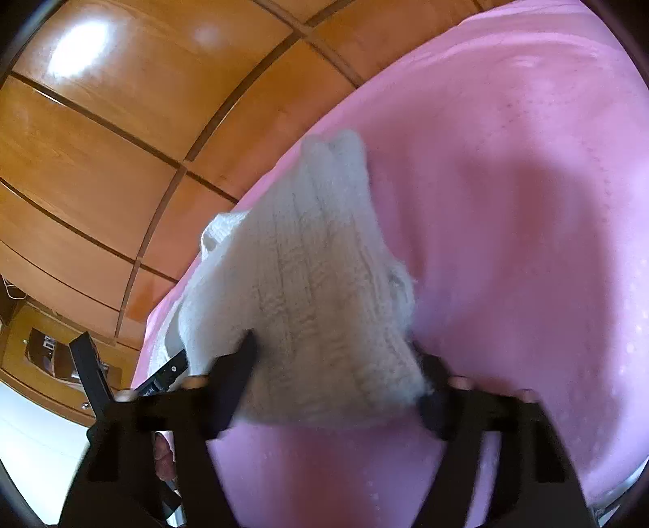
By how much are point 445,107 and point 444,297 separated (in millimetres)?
188

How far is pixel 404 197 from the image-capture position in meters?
0.170

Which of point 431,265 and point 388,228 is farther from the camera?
point 388,228

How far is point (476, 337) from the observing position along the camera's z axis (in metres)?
0.100

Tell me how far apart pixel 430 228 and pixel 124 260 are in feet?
2.860

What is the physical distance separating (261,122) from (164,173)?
0.258 metres

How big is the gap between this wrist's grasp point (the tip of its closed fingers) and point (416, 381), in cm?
6.0

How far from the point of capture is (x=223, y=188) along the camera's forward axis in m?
0.529

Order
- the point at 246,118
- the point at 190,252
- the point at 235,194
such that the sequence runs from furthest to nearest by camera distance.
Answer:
the point at 190,252
the point at 235,194
the point at 246,118

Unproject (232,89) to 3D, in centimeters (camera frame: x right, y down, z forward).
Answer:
(-17.6, -35.4, 36.5)

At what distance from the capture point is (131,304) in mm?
797

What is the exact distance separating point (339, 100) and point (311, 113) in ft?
0.208

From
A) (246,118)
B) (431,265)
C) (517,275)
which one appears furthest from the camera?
(246,118)

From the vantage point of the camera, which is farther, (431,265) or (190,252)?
(190,252)

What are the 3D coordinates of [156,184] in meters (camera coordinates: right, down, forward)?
(-0.406, -0.213, 0.479)

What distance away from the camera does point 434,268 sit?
0.131m

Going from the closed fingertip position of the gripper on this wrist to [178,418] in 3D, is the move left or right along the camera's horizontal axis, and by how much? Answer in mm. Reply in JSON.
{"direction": "left", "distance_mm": 42}

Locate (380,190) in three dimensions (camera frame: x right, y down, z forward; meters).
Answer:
(0.047, -0.068, 0.194)

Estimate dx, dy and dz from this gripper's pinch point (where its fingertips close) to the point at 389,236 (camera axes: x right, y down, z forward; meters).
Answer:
(0.044, -0.061, 0.037)

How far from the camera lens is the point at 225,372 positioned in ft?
0.264

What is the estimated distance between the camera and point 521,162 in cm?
10.6

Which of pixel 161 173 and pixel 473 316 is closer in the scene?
pixel 473 316

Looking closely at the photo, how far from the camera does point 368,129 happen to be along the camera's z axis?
0.261 m

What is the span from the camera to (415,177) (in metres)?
0.170

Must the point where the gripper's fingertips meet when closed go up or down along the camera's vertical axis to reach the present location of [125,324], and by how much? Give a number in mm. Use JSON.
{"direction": "down", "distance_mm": 213}

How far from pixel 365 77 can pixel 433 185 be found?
393 millimetres

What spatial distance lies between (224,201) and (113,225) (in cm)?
37.4
